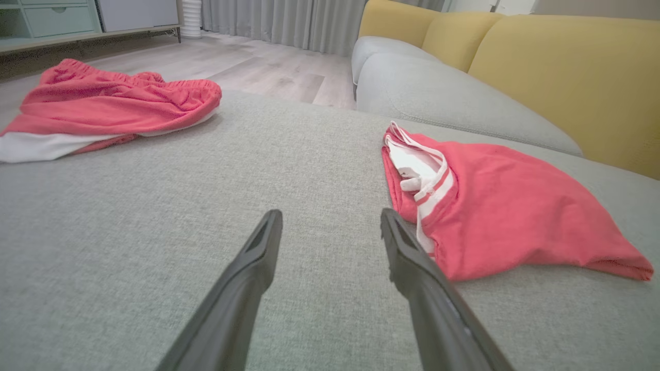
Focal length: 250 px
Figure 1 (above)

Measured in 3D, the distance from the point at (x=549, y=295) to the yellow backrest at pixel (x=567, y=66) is 1.004m.
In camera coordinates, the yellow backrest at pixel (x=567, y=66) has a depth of 0.781m.
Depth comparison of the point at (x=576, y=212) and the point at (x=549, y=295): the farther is the point at (x=576, y=212).
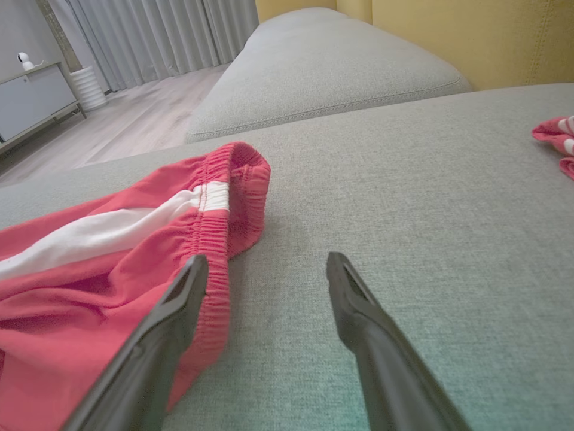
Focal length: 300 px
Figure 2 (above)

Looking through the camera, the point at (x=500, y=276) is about 0.147m away.
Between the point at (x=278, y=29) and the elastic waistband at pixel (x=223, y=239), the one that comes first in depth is the elastic waistband at pixel (x=223, y=239).
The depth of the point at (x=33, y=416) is 0.104m.
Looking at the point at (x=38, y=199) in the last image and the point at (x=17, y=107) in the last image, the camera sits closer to the point at (x=38, y=199) in the last image.
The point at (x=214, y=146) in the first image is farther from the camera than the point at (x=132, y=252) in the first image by 0.099m.
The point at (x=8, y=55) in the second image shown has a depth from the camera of 2.207m.
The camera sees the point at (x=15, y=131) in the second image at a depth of 1.925m.
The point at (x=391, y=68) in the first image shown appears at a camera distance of 0.996m.
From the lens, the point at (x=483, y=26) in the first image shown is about 1.385m away.
